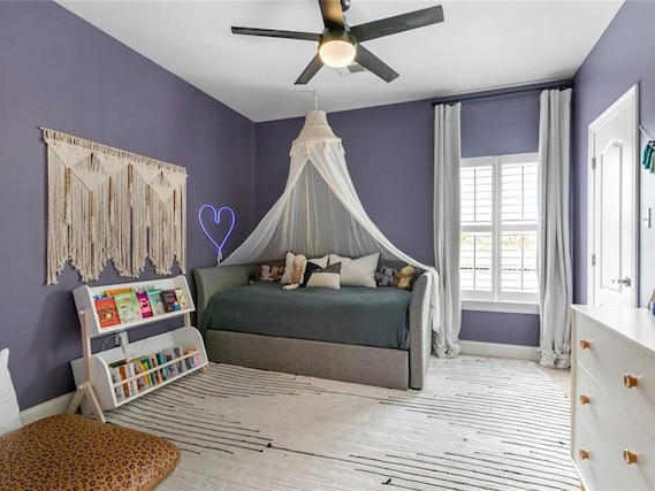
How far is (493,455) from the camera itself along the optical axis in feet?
5.81

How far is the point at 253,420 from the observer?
220 cm

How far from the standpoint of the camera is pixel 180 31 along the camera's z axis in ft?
8.21

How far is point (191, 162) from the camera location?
3.41m

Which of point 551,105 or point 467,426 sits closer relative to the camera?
point 467,426

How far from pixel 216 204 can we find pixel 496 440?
3360 millimetres

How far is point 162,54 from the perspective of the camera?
2838mm

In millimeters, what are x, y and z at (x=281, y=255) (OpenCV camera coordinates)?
(-539, 120, 3906)

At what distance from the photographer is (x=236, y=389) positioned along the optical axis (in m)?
2.66

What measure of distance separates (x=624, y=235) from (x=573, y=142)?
135 centimetres

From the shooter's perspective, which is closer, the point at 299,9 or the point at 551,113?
the point at 299,9

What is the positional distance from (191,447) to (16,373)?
119cm

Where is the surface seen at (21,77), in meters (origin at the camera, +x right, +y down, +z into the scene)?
(-1.87, -1.03, 2.09)

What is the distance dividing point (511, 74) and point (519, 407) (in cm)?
288

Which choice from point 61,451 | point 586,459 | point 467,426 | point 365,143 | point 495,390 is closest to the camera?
point 586,459

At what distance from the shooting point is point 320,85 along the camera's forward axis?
328 centimetres

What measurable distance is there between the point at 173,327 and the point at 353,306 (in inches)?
69.3

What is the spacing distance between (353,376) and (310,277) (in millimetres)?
1149

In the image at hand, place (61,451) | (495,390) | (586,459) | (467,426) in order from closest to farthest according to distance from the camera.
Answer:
(586,459) → (61,451) → (467,426) → (495,390)

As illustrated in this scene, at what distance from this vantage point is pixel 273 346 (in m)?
2.97

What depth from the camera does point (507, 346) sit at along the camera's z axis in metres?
3.28

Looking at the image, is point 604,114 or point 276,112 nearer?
point 604,114

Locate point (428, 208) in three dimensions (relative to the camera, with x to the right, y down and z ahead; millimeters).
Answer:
(1129, -411, 3587)
